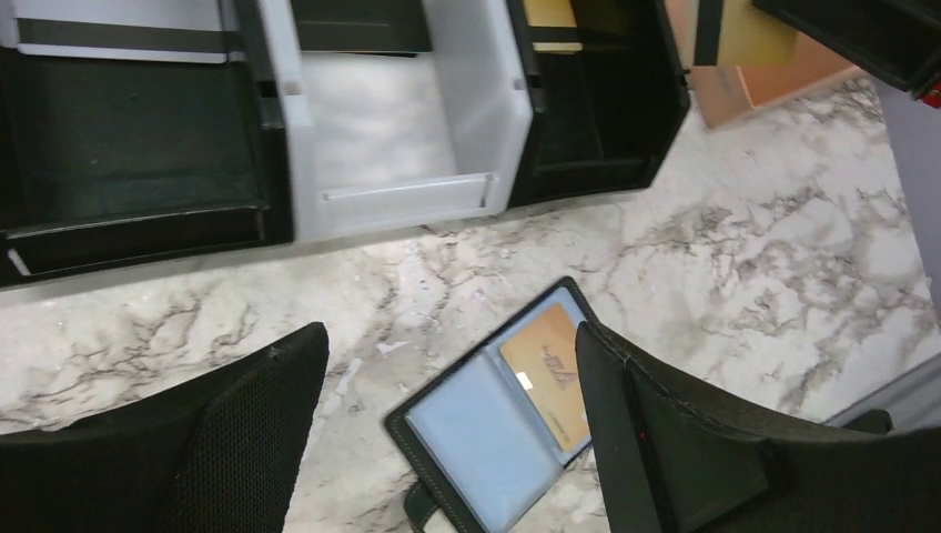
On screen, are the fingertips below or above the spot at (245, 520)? above
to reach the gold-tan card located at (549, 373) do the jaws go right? yes
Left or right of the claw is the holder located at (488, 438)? right
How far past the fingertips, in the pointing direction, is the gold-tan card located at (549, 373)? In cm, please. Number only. 6.9
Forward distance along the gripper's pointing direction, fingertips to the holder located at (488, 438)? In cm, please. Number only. 2.9
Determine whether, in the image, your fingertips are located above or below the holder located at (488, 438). above
